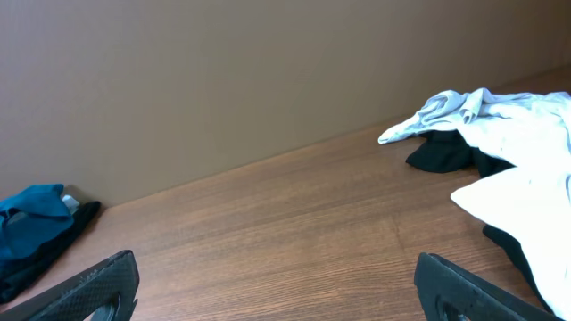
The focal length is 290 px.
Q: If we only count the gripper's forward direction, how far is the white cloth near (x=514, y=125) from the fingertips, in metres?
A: The white cloth near (x=514, y=125): 0.289 m.
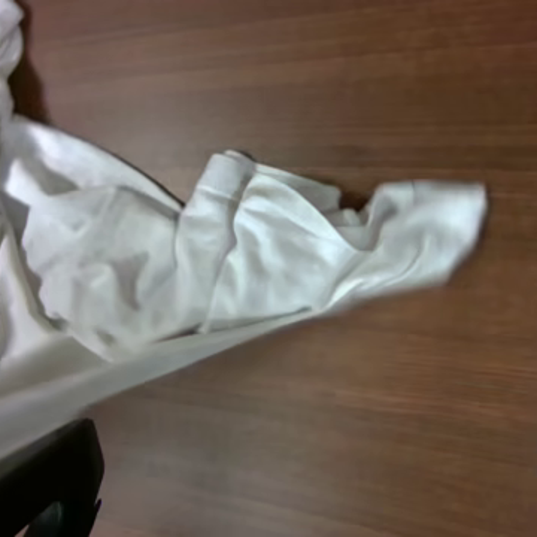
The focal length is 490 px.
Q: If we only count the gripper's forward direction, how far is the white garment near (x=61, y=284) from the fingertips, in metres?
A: The white garment near (x=61, y=284): 0.258 m.
